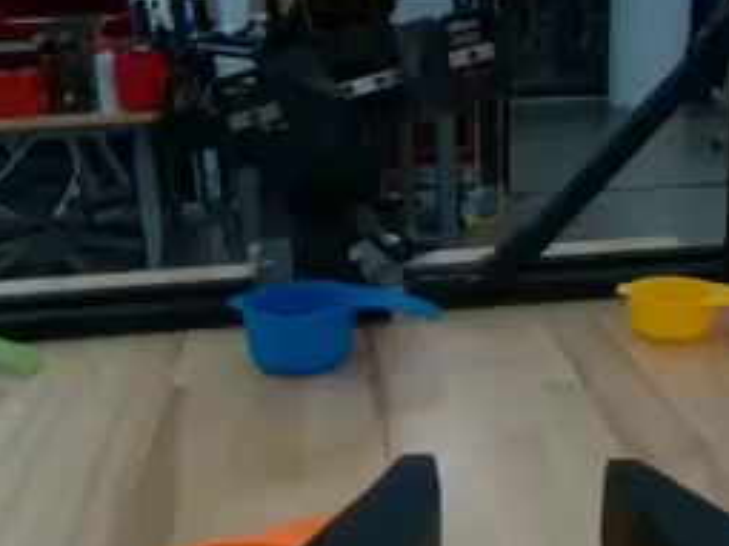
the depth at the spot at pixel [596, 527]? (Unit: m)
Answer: The depth is 0.439 metres.
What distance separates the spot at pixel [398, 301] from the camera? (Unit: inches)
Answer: 25.9 inches, roughly.
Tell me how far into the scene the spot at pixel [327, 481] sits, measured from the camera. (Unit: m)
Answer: The depth is 0.505 metres.
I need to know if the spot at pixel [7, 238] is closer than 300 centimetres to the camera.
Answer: No.
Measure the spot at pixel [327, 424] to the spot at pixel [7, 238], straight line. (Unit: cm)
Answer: Roughly 366.7 centimetres in a straight line.
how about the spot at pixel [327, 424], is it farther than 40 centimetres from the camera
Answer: Yes.
